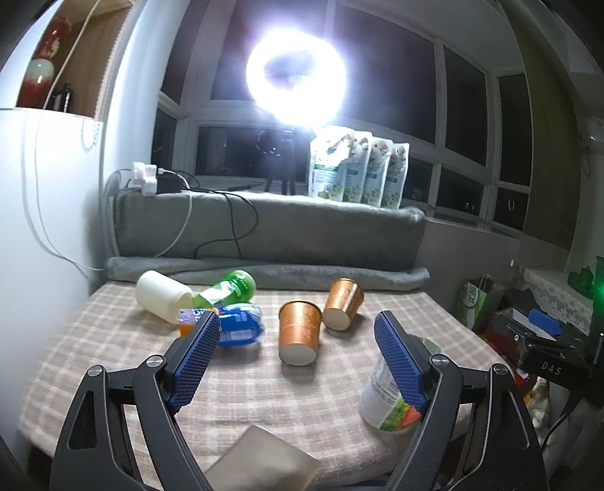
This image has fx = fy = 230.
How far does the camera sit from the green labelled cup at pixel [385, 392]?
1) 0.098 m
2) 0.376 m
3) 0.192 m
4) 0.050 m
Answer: 3)
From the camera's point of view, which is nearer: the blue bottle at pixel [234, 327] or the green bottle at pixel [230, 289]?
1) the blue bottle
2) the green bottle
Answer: 1)
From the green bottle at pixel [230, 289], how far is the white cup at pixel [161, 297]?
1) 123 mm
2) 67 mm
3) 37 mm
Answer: 1)
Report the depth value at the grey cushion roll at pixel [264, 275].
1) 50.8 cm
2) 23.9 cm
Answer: 1)
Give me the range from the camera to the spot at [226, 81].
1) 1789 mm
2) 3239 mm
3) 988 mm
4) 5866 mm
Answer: 3)
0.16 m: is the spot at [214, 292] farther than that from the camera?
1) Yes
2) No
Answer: 1)
